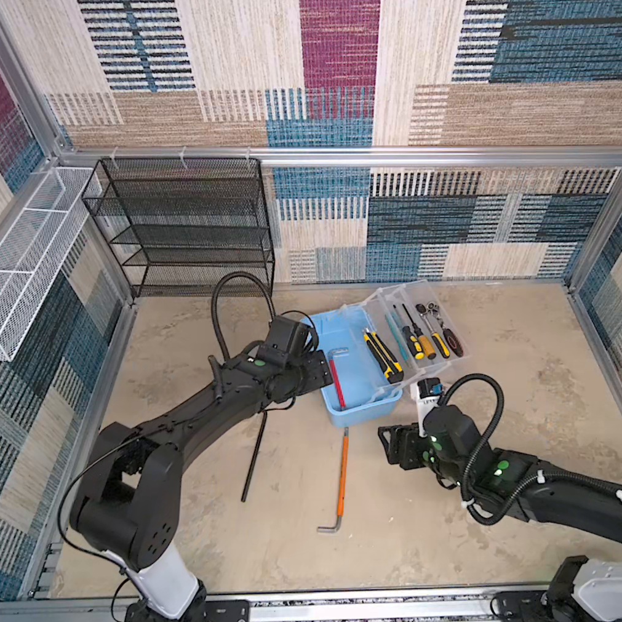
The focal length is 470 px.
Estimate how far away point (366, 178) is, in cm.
103.9
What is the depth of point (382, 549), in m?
0.829
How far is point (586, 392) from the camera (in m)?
1.029
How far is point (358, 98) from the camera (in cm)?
89.4
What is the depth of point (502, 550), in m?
0.820
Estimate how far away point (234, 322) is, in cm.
116.7
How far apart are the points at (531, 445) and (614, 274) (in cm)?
47.7
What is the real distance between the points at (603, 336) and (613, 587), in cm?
72.9
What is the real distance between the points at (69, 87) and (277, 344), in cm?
63.7
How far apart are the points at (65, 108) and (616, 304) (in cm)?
125.4
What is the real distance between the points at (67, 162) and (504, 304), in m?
1.054
